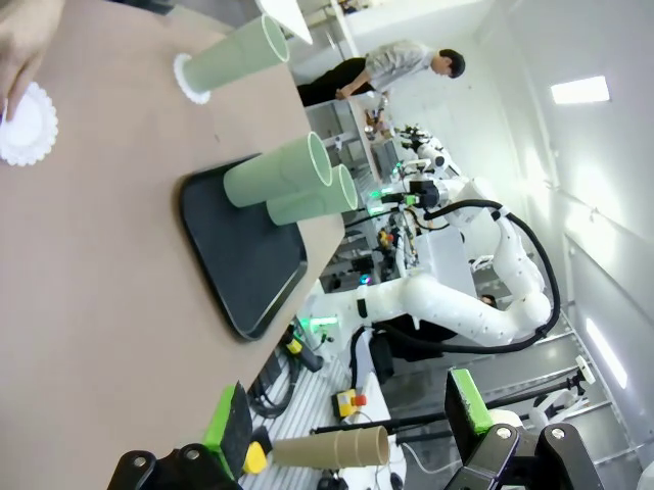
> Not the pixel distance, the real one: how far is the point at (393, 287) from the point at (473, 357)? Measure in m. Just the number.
3.38
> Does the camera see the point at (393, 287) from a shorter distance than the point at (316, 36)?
Yes
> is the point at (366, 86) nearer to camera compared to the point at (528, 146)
Yes
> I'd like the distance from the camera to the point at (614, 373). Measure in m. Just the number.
2.59
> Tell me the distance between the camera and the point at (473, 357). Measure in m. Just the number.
3.88
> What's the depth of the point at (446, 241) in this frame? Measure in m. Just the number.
2.59
